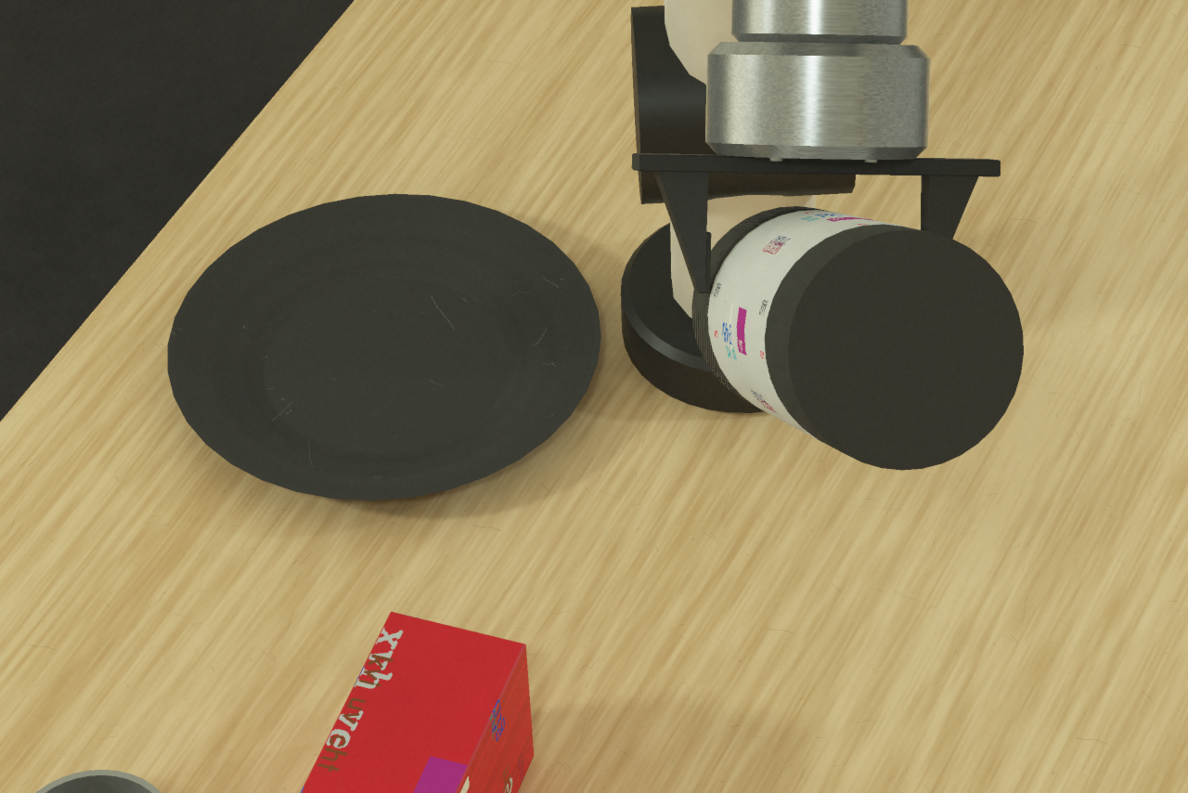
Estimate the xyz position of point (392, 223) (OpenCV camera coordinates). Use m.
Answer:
(-0.105, -0.090, 1.805)

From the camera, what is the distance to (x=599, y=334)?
1735 mm

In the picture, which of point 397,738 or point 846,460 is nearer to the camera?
point 397,738

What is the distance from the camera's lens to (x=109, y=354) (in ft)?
5.795

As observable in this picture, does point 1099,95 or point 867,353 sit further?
point 1099,95

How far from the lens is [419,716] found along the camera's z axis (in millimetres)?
1492

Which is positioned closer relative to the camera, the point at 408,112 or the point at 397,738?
the point at 397,738

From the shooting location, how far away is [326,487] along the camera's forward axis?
65.77 inches

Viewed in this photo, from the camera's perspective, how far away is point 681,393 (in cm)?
172.0

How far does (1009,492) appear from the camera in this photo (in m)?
1.680

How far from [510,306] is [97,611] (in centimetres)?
27.3

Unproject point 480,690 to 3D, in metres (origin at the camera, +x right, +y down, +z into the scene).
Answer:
(-0.049, 0.127, 1.501)

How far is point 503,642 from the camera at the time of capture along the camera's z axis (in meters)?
1.520

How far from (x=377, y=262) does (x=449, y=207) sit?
0.048 m

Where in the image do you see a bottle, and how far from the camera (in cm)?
(861, 333), 109.3 cm

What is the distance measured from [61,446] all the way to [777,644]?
37.6cm

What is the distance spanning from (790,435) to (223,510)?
0.919ft

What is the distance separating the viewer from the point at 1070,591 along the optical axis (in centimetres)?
163.5
